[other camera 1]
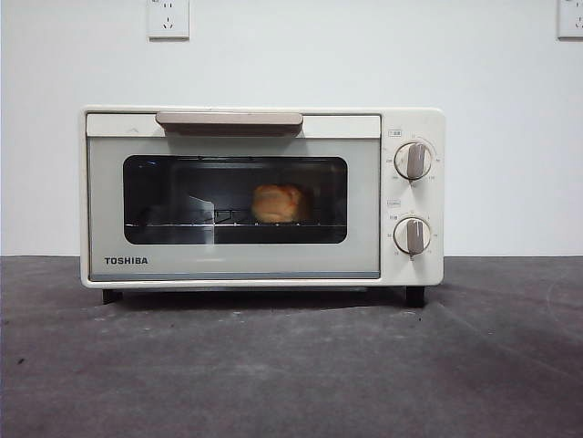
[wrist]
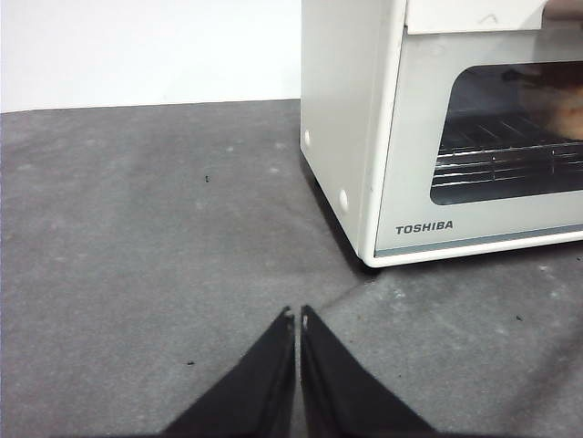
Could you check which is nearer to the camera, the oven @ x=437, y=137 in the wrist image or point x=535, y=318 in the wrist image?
The oven @ x=437, y=137 in the wrist image

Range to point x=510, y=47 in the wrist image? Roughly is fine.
Roughly 220 mm

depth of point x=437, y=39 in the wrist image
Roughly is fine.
Roughly 210 mm

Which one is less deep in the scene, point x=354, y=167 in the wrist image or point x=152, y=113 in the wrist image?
Point x=354, y=167 in the wrist image

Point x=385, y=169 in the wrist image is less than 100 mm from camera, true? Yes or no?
No

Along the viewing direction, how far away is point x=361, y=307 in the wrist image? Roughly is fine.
Roughly 288 mm

